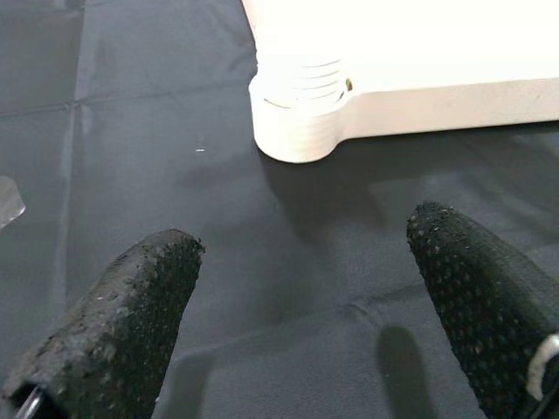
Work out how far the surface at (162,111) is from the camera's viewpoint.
It's about 27.6 centimeters away.
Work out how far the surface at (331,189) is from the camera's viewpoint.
It's about 22.3 centimeters away.
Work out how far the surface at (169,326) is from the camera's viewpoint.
It's about 7.4 centimeters away.
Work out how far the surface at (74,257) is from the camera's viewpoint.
It's about 19.2 centimeters away.
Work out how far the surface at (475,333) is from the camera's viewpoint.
It's about 7.2 centimeters away.
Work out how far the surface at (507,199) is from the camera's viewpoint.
It's about 22.1 centimeters away.
